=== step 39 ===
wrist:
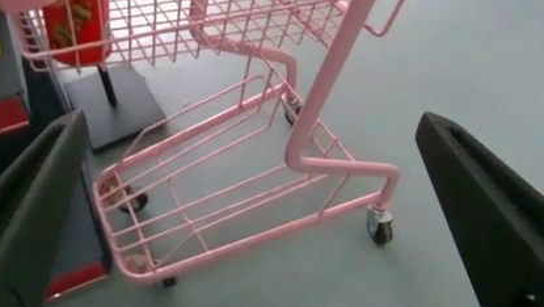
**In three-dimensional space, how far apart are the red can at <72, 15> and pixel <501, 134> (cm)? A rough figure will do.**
129 cm

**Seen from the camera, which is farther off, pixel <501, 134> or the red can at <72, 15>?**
pixel <501, 134>

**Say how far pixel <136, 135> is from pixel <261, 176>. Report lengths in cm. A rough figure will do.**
37 cm

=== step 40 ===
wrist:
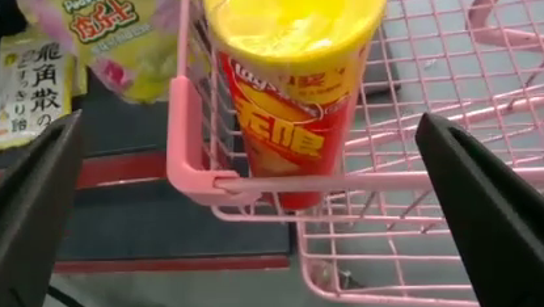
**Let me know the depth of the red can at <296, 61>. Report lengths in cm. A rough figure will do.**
15 cm

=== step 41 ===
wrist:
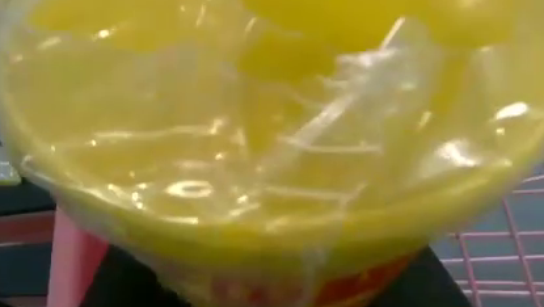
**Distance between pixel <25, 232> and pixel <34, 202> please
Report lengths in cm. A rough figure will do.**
5 cm

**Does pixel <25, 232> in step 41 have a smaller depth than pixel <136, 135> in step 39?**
yes

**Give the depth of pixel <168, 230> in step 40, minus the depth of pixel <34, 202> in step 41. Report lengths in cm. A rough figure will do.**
47 cm

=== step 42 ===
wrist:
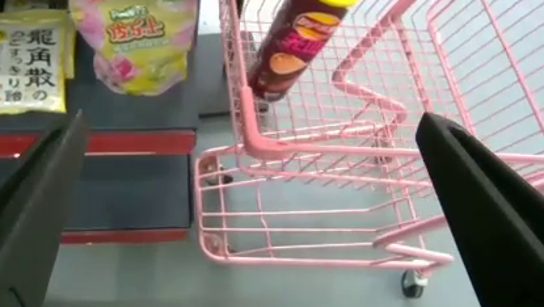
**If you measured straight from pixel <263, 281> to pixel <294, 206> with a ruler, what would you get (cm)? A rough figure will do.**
23 cm

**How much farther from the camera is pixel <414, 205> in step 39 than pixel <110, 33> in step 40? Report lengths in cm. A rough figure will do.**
71 cm

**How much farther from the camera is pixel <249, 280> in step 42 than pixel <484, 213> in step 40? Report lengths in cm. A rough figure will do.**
102 cm

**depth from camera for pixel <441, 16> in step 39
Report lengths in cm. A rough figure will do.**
167 cm

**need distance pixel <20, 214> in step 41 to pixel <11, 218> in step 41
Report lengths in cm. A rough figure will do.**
1 cm

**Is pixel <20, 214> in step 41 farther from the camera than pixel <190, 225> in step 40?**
no

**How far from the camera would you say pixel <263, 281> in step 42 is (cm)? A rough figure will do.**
113 cm

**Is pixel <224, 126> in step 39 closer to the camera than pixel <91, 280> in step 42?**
no

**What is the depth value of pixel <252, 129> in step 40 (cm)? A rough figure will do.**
23 cm

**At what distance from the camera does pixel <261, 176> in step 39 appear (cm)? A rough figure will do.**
110 cm

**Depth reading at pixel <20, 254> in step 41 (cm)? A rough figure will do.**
89 cm

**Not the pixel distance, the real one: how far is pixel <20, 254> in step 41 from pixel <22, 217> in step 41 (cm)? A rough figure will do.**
58 cm

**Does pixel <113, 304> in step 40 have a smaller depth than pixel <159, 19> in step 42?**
no

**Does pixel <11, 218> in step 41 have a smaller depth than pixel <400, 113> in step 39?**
yes

